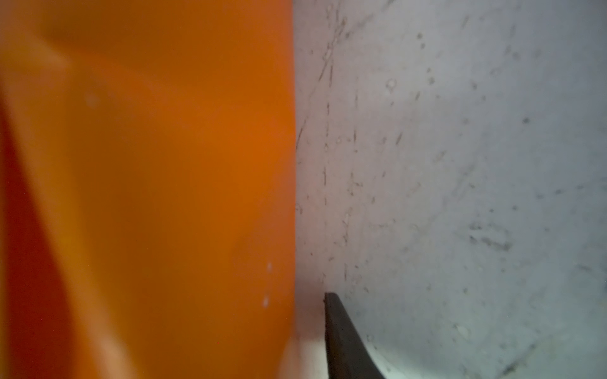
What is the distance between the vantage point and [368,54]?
89mm

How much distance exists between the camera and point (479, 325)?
0.271ft

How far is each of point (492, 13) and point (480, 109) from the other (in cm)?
3.1

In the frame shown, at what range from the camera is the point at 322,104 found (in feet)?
0.314

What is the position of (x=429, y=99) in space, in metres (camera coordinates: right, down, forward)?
(0.051, -0.031, 0.083)

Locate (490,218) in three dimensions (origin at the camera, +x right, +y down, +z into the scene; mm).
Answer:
(71, 12, 80)

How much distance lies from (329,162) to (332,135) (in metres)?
0.011

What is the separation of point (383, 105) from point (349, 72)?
0.064 feet

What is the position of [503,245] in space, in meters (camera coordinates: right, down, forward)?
(0.075, 0.022, 0.079)

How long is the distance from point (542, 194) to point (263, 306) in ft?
0.357

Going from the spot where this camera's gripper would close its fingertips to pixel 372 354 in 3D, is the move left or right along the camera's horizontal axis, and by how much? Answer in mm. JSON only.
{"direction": "right", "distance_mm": 34}

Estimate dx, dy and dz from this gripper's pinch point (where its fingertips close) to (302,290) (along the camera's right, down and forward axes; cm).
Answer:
(0.3, -0.1, 1.0)

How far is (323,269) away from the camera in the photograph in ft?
0.328

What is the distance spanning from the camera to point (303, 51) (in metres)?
0.097

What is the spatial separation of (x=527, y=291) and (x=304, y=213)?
0.286 ft

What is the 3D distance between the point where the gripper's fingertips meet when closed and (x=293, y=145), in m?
0.067

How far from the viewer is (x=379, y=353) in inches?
3.72

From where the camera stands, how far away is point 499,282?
3.14 inches

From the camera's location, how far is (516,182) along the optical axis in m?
0.077

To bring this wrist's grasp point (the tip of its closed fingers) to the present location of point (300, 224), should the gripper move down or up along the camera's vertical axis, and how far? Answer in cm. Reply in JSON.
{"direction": "up", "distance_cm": 3.2}

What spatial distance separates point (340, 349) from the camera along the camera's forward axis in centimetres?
6.5

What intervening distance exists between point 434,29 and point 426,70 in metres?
0.014
